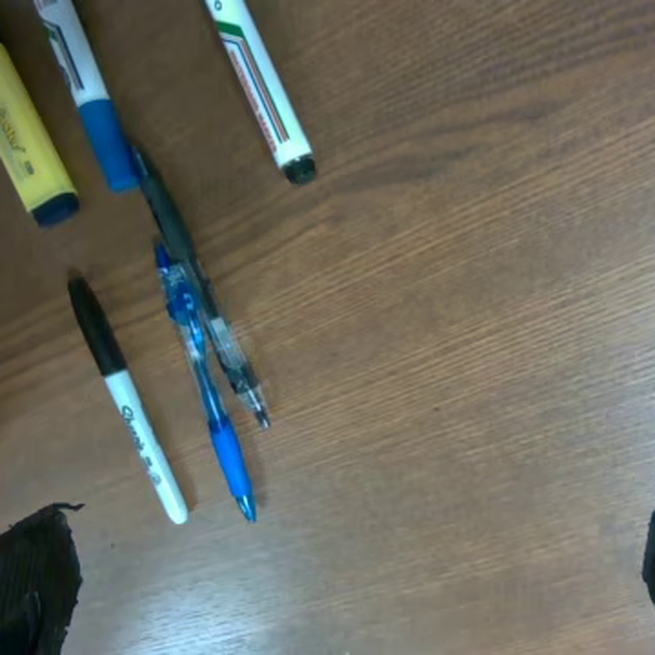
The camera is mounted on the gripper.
[INFO] depth reading for the blue pen at (173, 272): 27.8 cm.
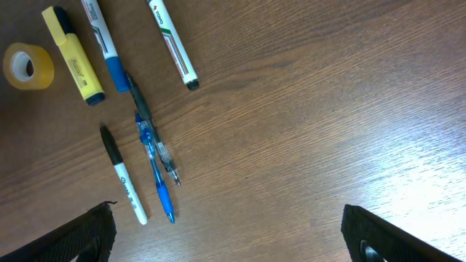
[INFO] depth reading for the white marker at (107, 137): 29.5 cm.
